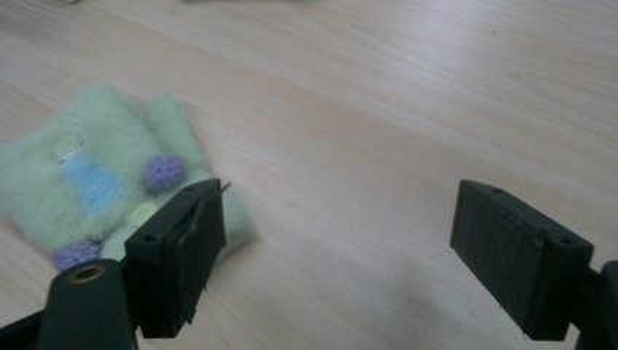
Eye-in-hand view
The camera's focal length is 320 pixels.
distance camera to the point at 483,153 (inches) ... 5.9
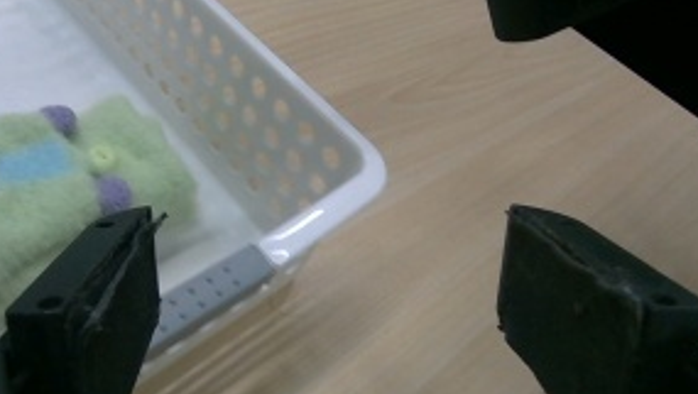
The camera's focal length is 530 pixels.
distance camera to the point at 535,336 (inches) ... 3.6
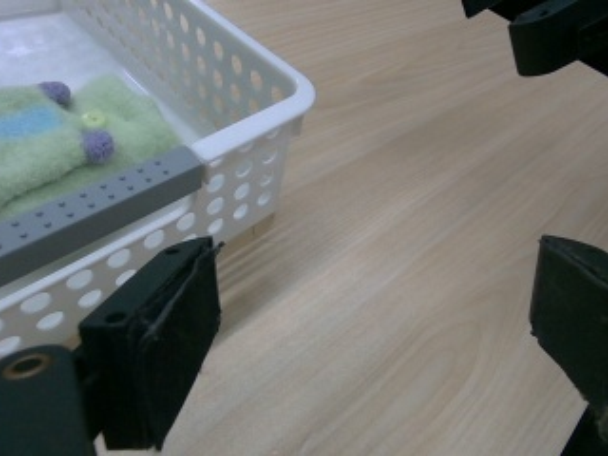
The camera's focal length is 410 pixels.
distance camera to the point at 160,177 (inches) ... 5.3
